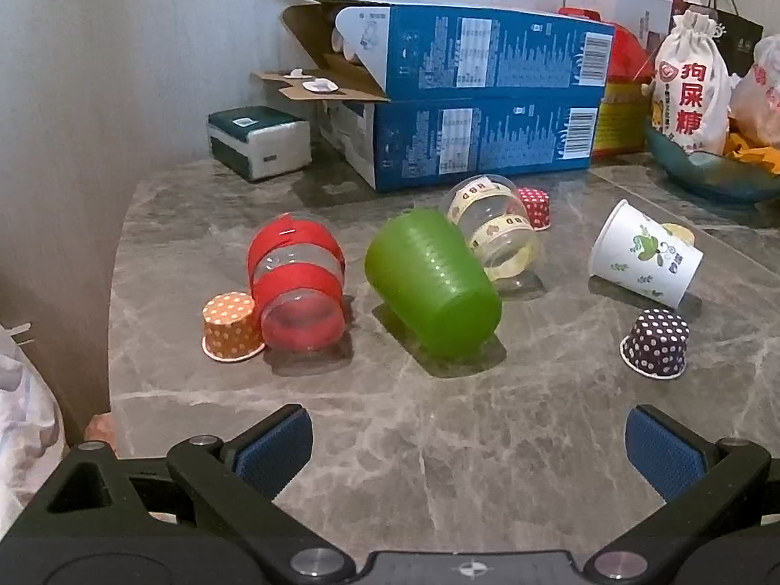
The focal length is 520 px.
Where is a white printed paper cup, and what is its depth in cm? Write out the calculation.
Pixel: (644, 262)
Edge pixels: (628, 290), (663, 224)
Span in pixels = sqrt((663 - 628)**2 + (290 - 224)**2) = 75 px
Actual span ~ 5.7 cm
Distance = focal length * actual span / span in pixels = 520 * 5.7 / 75 = 39.5 cm
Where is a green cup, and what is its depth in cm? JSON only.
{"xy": [432, 282], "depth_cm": 29.9}
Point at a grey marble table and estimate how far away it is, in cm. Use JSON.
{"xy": [468, 445], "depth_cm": 26.5}
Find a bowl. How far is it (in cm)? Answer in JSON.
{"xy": [722, 172], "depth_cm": 53.9}
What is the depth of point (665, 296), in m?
0.370
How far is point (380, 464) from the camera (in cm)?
24.9
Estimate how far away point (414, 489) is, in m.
0.238
